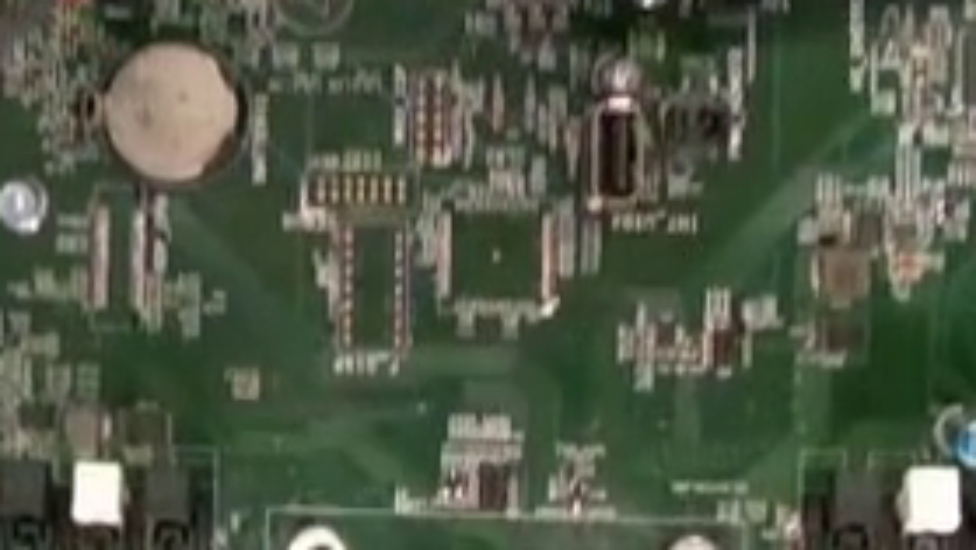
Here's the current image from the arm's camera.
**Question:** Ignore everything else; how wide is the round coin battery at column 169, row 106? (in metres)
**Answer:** Roughly 0.021 metres.

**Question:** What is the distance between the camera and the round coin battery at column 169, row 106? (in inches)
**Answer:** Roughly 8.1 inches.

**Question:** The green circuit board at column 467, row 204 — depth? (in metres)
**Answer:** Roughly 0.208 metres.

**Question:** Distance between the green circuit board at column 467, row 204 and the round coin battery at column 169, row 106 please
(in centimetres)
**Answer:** Roughly 4.6 centimetres.

